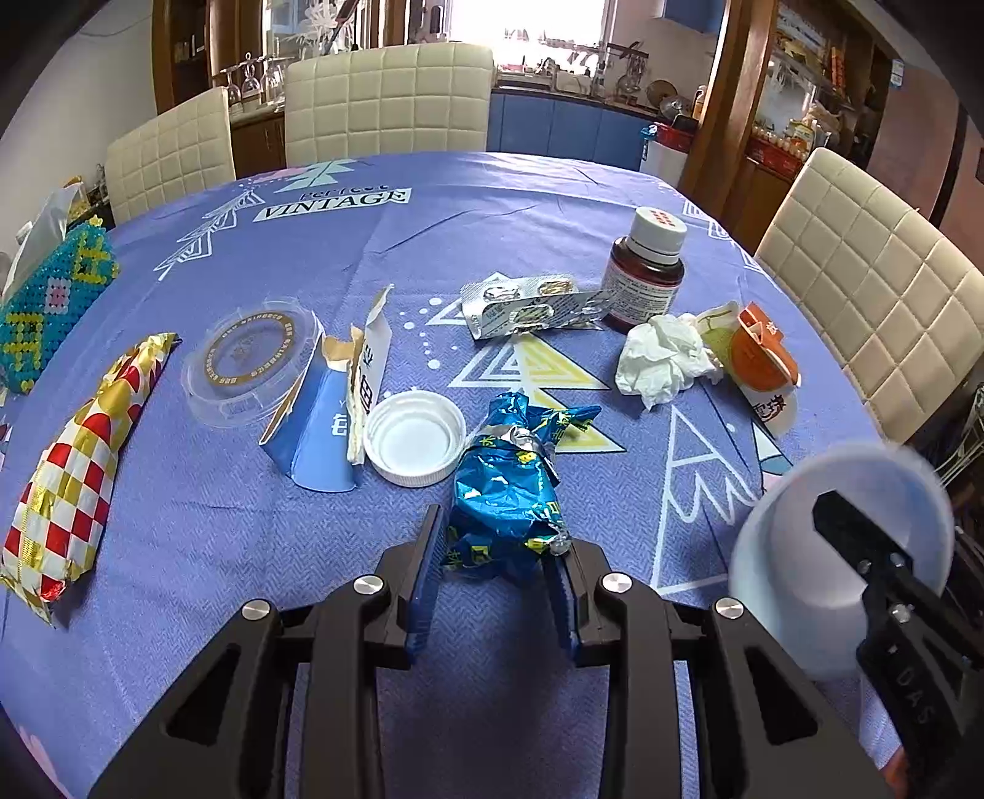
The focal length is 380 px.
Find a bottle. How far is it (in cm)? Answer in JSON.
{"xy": [646, 271], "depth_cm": 17.7}
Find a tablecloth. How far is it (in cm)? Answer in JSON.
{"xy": [431, 246], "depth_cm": 25.6}
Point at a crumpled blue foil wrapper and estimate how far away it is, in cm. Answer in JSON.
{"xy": [514, 480], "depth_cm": 10.3}
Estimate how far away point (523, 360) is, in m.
0.19
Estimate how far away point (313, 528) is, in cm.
12.8
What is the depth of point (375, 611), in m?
0.07
